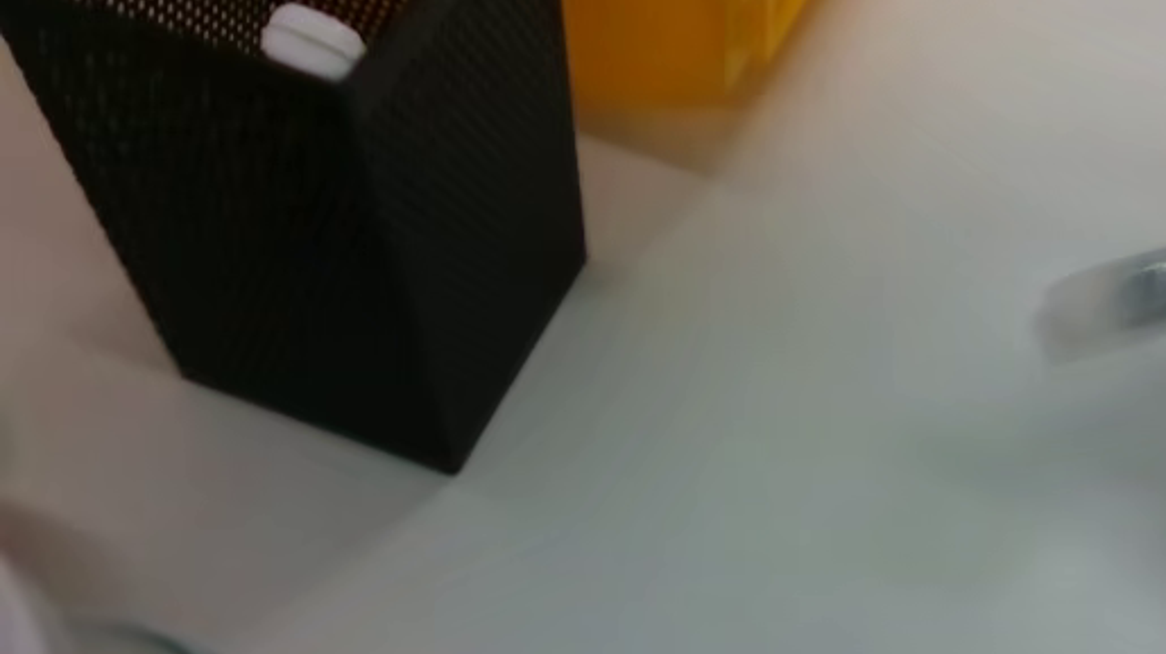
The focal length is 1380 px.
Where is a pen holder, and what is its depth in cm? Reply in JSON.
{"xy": [349, 254], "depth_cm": 24.6}
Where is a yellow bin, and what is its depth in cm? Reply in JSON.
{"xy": [671, 28], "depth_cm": 32.7}
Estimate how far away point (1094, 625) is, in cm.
28.4
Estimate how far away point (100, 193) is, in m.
0.26
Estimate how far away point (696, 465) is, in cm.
30.4
